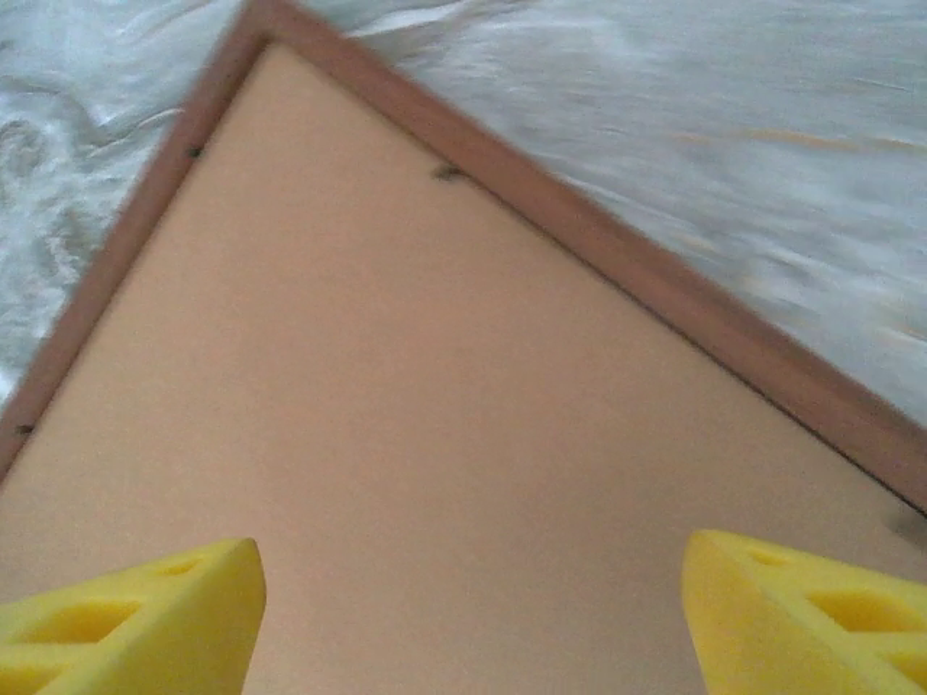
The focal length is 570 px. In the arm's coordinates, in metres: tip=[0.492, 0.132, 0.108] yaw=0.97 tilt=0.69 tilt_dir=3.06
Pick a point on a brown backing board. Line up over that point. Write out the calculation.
Brown backing board: pixel (845, 413)
Where the gripper would land: (577, 499)
Offset right in the picture ≈ 0.071 m
Offset up in the picture ≈ 0.023 m
Picture right, in the arm's axes = (cos(yaw), sin(yaw)) = (cos(0.97), sin(0.97)) = (0.565, 0.825)
Picture up, in the arm's axes = (-sin(yaw), cos(yaw)) = (-0.825, 0.565)
Move = offset right × picture right + offset up × picture up = 0.071 × (0.565, 0.825) + 0.023 × (-0.825, 0.565) = (0.021, 0.072) m
New position = tip + move = (0.492, 0.132) + (0.021, 0.072) = (0.513, 0.204) m
Length of the move = √(0.021² + 0.072²) = 0.075 m
Lined up before the move (within 0.02 m)? 0.075 ≥ 0.02, so no
